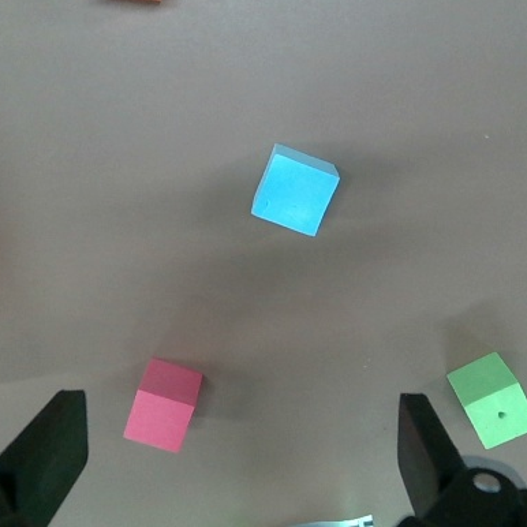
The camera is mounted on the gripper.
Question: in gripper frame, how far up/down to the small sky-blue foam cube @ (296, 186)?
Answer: Up: 5.2 centimetres

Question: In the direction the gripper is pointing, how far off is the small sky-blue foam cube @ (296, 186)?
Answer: 30.6 centimetres

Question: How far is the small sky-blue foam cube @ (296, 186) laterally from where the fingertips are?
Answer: Right: 2.6 centimetres

